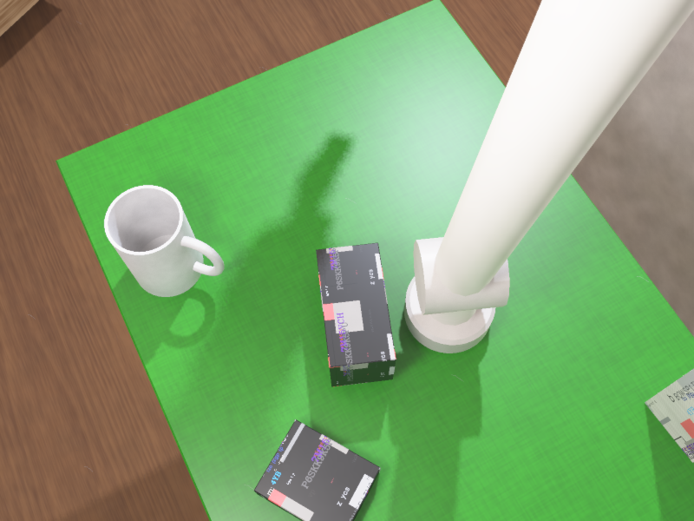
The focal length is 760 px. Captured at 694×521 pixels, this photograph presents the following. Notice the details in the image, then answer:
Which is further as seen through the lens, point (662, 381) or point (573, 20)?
point (662, 381)

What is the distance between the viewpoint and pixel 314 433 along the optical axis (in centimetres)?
70.8

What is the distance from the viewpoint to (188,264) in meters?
0.762

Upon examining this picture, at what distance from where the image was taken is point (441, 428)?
2.414 feet

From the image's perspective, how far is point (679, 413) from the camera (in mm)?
693

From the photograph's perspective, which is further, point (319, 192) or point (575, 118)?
point (319, 192)

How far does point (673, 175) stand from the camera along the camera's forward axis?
1215mm

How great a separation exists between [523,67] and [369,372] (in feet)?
1.432

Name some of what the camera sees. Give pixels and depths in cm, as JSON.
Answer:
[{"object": "mug", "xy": [150, 229], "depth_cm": 79.9}, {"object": "box", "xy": [317, 478], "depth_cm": 69.2}]

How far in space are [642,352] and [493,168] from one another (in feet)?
1.413

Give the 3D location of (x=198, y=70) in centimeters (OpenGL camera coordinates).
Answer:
(-34.0, 43.3, -172.6)

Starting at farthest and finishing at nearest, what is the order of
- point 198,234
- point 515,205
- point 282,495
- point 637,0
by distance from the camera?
1. point 198,234
2. point 282,495
3. point 515,205
4. point 637,0

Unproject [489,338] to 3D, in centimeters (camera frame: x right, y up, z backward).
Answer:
(14.6, -7.9, -77.3)

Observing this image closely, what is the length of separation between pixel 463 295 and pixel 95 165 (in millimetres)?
459

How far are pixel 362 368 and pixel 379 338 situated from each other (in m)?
0.034

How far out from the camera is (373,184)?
848 millimetres

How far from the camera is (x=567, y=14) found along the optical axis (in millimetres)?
281

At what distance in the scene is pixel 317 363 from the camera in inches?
30.08
